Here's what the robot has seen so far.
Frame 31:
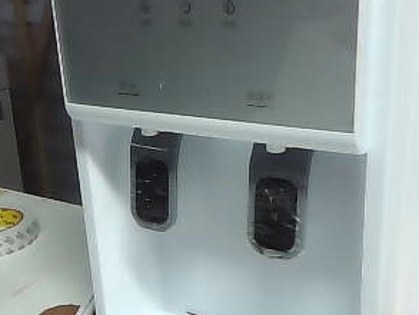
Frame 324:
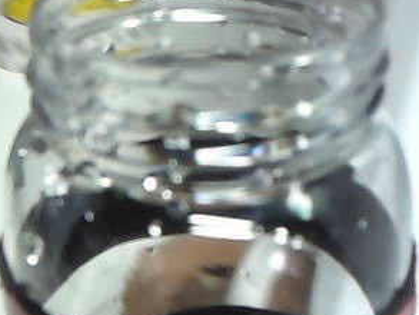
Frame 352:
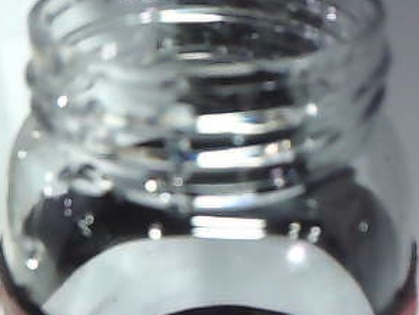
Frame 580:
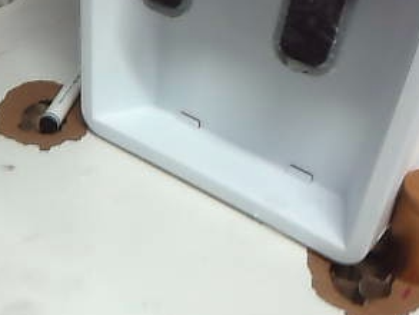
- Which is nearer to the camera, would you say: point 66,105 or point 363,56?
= point 363,56
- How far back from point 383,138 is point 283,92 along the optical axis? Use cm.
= 7.5
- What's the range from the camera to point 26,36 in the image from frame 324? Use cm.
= 38.2
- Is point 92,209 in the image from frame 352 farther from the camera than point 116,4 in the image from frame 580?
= no
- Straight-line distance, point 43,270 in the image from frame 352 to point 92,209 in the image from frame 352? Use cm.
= 1.0
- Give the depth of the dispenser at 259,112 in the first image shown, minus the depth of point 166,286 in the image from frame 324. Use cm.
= 31.9
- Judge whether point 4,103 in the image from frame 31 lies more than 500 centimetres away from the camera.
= no
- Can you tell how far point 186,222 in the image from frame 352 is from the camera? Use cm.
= 8.1
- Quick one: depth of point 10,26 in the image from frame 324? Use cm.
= 39.2
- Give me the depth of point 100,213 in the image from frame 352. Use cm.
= 8.5
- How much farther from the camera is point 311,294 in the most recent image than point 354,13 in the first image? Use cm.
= 6.6
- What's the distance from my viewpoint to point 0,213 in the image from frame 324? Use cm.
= 27.7
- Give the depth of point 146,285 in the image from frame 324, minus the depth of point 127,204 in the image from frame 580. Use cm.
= -38.9
